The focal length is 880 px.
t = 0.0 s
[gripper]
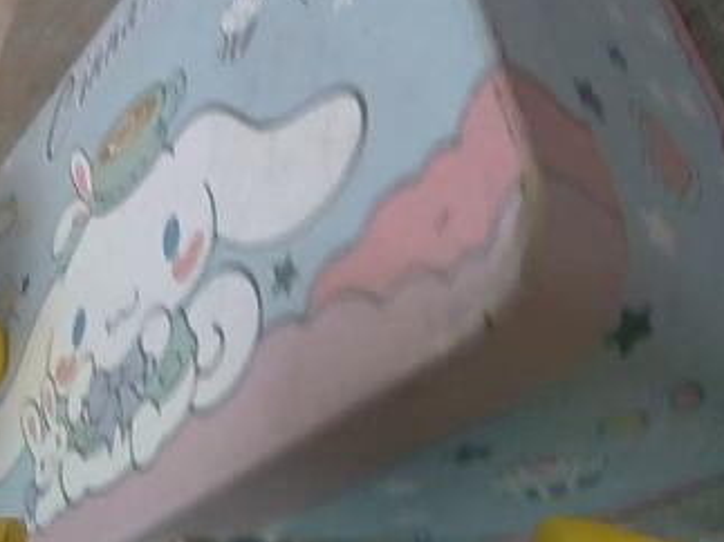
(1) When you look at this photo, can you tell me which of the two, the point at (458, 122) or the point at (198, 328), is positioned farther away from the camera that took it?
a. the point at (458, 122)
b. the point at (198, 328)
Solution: b
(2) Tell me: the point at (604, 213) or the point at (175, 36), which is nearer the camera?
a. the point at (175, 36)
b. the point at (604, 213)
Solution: b
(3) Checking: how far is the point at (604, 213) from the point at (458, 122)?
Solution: 1.8 cm
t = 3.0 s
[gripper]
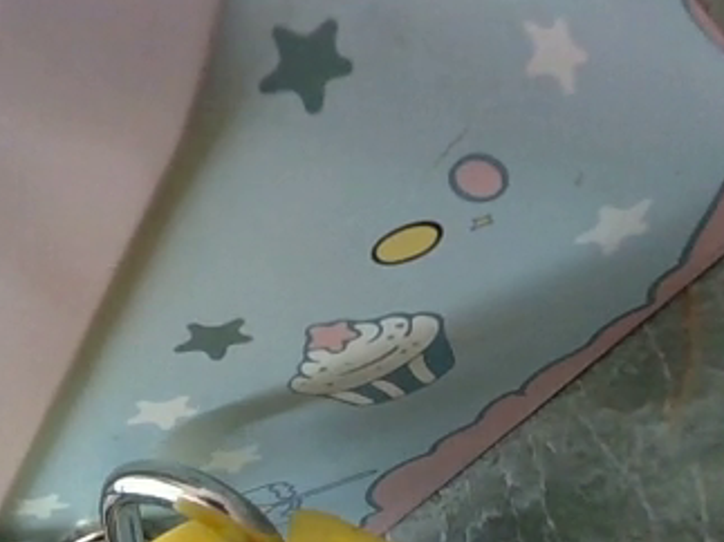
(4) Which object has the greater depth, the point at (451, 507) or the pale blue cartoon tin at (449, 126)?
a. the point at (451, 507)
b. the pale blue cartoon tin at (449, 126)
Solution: a
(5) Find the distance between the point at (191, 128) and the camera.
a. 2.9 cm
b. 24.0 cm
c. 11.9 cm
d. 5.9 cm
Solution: d
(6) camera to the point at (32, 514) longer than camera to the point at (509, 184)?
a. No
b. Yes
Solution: b
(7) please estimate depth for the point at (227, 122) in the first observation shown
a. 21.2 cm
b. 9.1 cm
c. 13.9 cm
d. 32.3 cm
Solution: c
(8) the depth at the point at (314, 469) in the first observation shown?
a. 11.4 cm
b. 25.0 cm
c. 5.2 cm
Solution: a
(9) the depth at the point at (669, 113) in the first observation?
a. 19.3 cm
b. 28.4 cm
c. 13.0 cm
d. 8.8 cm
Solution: c
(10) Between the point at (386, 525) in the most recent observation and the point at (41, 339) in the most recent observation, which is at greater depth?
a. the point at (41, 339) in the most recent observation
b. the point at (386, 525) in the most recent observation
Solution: b
